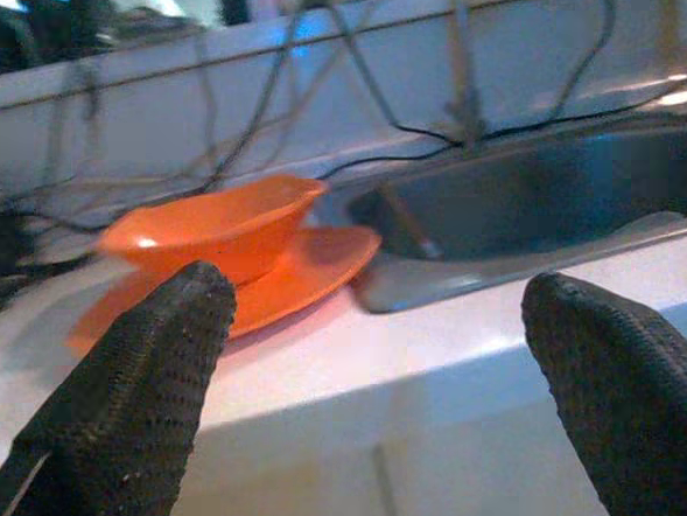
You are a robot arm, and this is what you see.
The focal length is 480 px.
<question>Could you work out the distance between the thin stick-like utensil at (408, 223) and the surface at (104, 395)?</question>
<answer>Roughly 24.2 inches.</answer>
<question>Depth of the thin stick-like utensil at (408, 223) from the viewer?</question>
<answer>About 25.9 inches.</answer>
<question>From this vantage point, how far off is the surface at (133, 25)?</question>
<answer>About 23.7 inches from the camera.</answer>
<question>How much distance separates the camera from the surface at (439, 180)?</question>
<answer>Estimated at 26.8 inches.</answer>
<question>Is the surface at (326, 379) farther from the camera than the surface at (104, 395), or is it the other way around?</question>
<answer>The surface at (326, 379) lies farther out.</answer>
